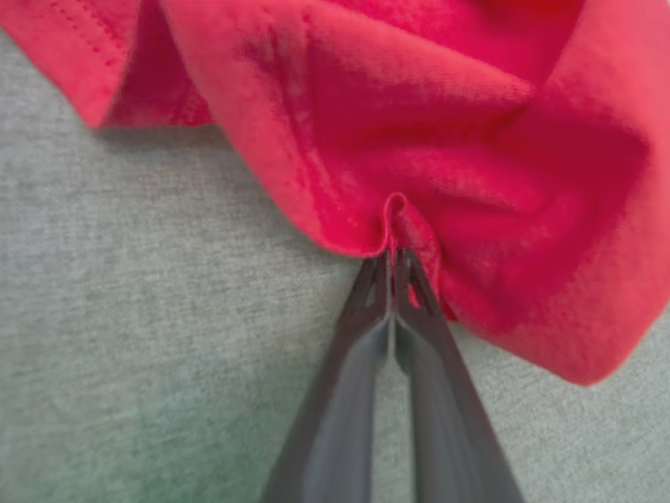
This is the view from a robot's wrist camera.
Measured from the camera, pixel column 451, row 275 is 0.098m away.
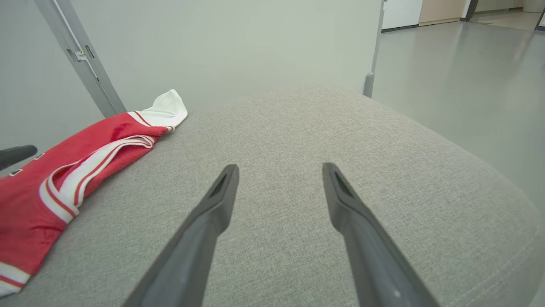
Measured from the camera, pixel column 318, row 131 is 0.325m away.
